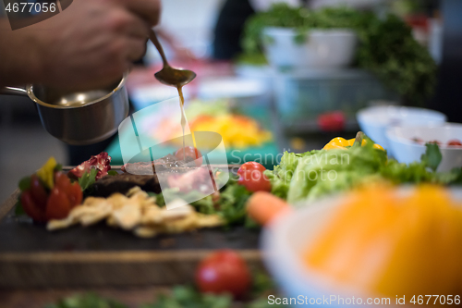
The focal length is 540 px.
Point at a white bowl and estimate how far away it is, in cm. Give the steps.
Position in the image: (310, 48)
Edges: (264, 46), (355, 48)
Span in the image = sqrt((355 - 264)^2 + (48 - 46)^2) = 91 px
Actual span ≈ 16.5 cm
Depth = focal length * actual span / span in the image = 540 * 16.5 / 91 = 97.9 cm
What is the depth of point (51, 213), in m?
0.536
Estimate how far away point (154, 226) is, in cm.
51.8
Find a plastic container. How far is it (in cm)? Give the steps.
Position in the image: (324, 95)
Edges: (275, 102), (397, 94)
Span in the image = sqrt((397 - 275)^2 + (102 - 94)^2) = 122 px
Actual span ≈ 22.1 cm
Depth = focal length * actual span / span in the image = 540 * 22.1 / 122 = 97.8 cm
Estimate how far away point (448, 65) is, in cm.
115.0
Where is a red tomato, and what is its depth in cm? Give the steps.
Position in the image: (224, 274)
Edges: (196, 271), (250, 277)
Span in the image = sqrt((250 - 196)^2 + (277 - 271)^2) = 54 px
Actual span ≈ 4.7 cm
Depth = focal length * actual span / span in the image = 540 * 4.7 / 54 = 47.0 cm
